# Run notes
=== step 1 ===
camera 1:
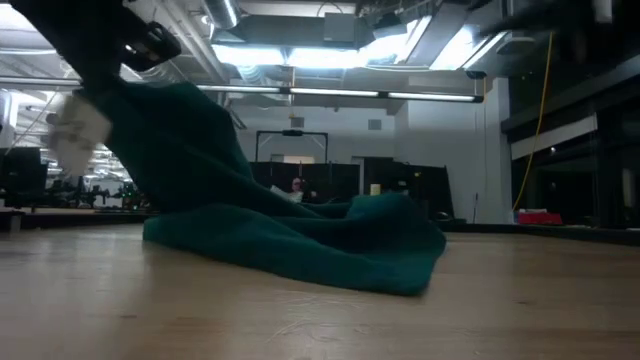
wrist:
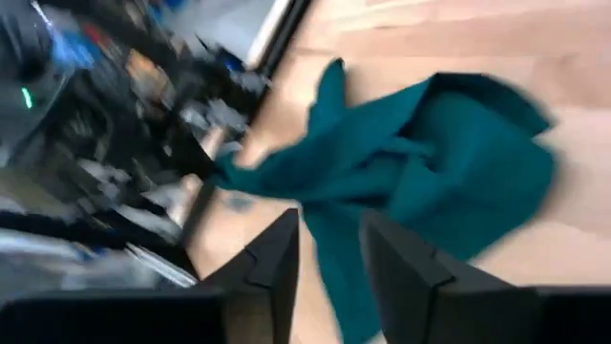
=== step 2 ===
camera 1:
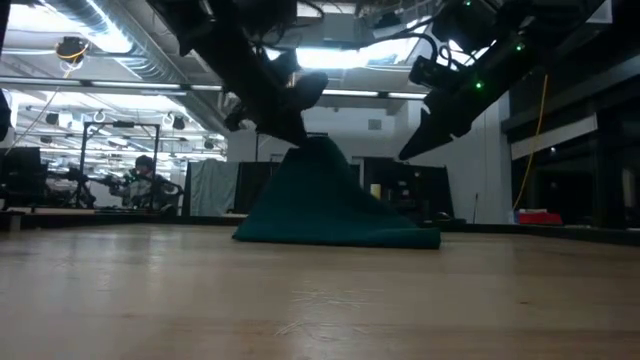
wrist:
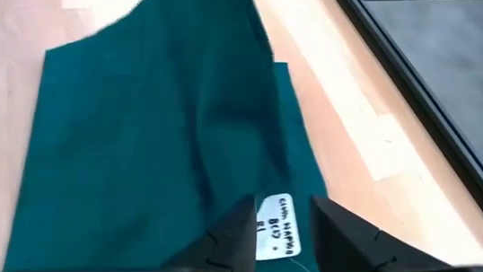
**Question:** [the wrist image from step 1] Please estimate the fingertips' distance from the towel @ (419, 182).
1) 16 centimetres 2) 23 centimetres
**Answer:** 2)

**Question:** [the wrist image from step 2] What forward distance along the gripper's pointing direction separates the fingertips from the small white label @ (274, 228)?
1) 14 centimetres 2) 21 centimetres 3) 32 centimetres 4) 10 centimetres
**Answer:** 4)

